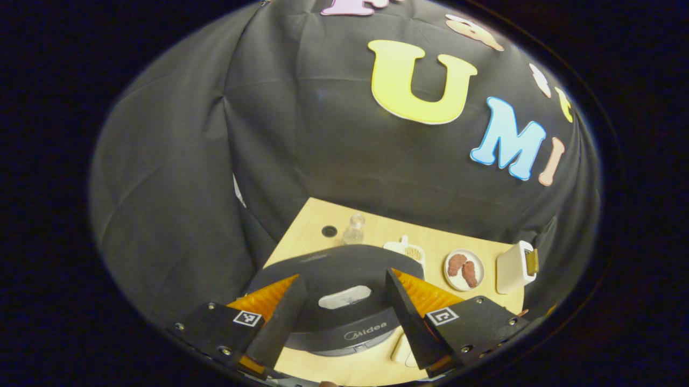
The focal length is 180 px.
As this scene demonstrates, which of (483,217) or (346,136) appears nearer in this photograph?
(346,136)

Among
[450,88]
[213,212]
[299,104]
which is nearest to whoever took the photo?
[450,88]

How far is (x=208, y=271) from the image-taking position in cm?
59.4

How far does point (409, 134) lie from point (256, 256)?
114.2cm

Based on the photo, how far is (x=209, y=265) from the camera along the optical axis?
0.604 metres

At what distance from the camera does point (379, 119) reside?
1.560ft

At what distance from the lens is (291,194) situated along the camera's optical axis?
0.766 meters

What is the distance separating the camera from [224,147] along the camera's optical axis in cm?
54.4

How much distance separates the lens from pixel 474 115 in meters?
0.379

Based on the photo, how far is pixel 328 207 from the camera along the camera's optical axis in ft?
2.472

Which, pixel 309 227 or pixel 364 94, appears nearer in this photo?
pixel 364 94

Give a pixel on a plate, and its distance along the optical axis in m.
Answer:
(464, 270), 0.500 m

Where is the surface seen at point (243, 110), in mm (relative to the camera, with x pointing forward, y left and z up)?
(493, 391, 383)

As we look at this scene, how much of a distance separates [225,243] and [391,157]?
34.66 inches

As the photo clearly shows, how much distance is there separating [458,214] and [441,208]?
103mm

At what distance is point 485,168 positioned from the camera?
47.6 centimetres

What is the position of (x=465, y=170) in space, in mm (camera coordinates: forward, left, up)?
(501, -434, 116)

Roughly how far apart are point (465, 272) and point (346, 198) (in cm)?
60.9
